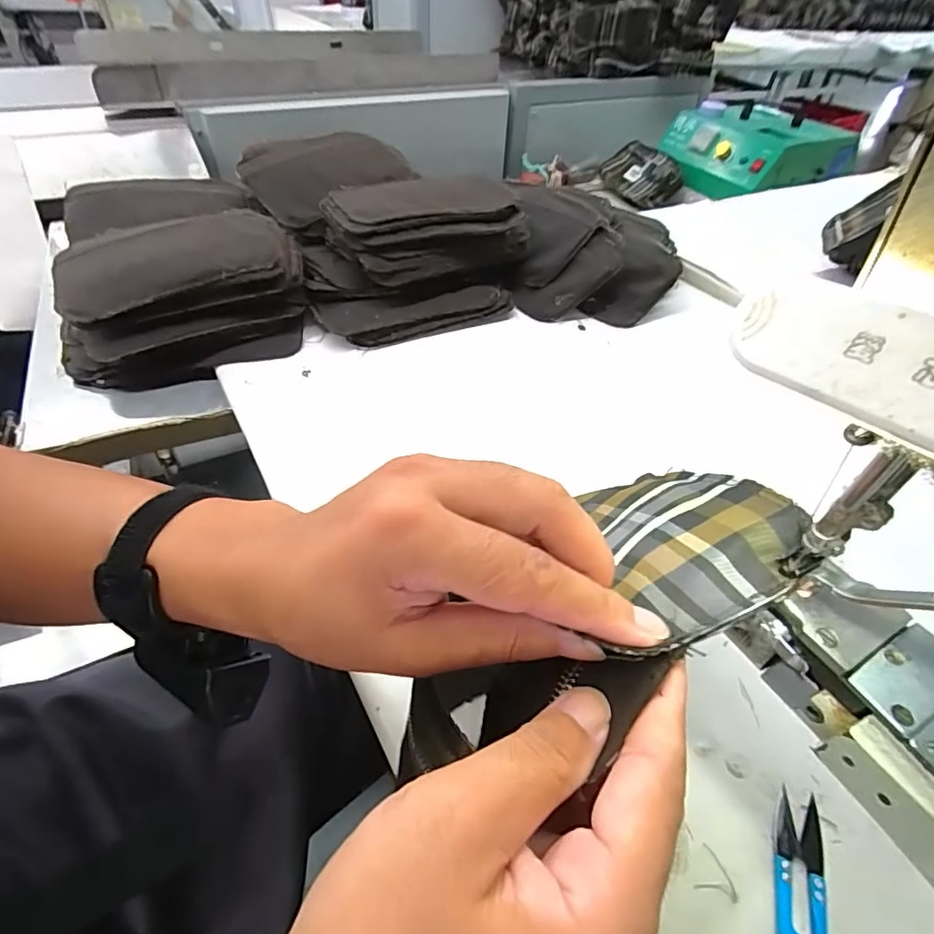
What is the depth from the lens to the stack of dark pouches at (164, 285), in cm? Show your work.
Opposite edges: (53, 285), (304, 285)
Physical size across the line of sight: about 24.8 cm
Size in pixels = 304 - 53 = 251 px
Focal length: about 530 px
Distance = focal length * physical size / size in pixels = 530 * 24.8 / 251 = 52.4 cm
